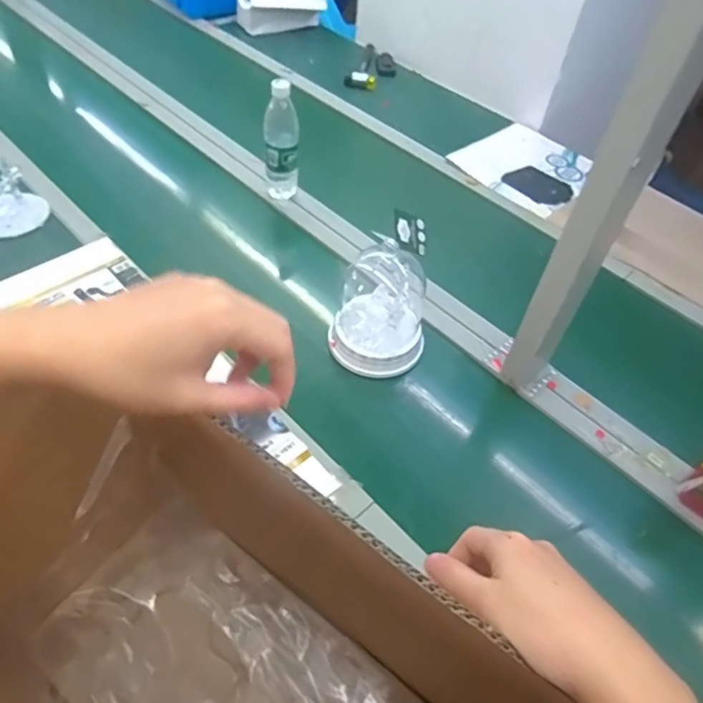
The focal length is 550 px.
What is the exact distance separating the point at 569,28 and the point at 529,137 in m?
0.241

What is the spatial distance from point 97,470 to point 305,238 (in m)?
0.909

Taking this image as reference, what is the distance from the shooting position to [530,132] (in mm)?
1407

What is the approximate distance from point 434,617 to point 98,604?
1.130ft

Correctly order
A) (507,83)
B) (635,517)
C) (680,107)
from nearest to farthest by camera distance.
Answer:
(680,107)
(635,517)
(507,83)

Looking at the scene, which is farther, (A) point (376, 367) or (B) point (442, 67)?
(B) point (442, 67)

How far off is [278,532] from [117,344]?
38.2 cm

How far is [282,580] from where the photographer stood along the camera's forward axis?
23.05 inches

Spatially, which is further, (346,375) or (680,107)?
(346,375)

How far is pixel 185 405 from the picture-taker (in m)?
0.290

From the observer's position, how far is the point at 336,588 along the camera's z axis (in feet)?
1.885

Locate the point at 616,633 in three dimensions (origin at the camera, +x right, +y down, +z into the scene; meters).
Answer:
(0.127, 0.136, 0.264)

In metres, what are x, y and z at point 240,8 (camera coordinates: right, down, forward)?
(-0.319, -0.987, 1.584)

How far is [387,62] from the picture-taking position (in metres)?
1.557

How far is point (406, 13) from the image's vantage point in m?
1.507

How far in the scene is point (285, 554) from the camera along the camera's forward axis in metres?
0.591

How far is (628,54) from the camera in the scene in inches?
48.81

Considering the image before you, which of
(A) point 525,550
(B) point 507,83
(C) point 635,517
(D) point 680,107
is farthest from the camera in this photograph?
(B) point 507,83

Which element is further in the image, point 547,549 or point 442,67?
point 442,67

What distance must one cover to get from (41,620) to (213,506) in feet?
0.632

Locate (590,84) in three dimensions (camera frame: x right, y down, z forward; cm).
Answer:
(56.5, -63.1, 130.0)

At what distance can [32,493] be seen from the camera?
0.441 m

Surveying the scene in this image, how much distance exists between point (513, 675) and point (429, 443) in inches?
14.84
